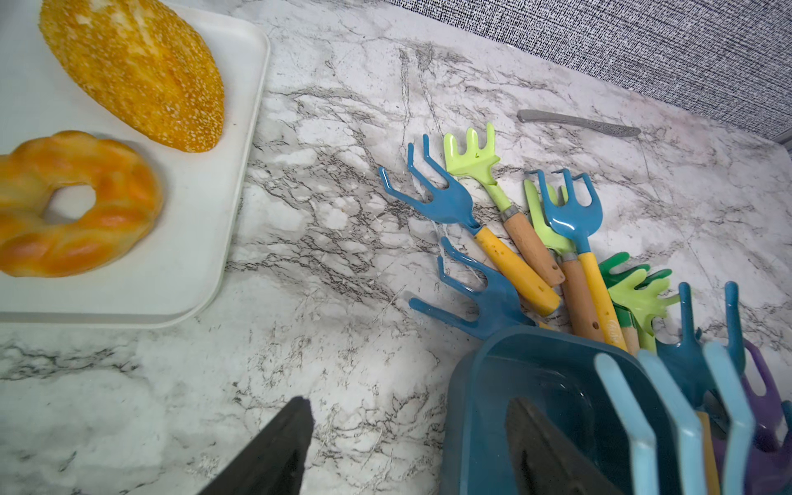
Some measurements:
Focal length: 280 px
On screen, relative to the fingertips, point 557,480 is lower.
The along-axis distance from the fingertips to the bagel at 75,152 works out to 146 mm.
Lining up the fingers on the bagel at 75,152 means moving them 236 mm left and 59 mm up.
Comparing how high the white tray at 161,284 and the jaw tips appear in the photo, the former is higher.
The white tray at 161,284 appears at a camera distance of 205 mm.
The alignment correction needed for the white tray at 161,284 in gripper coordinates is 181 mm left and 24 mm down.
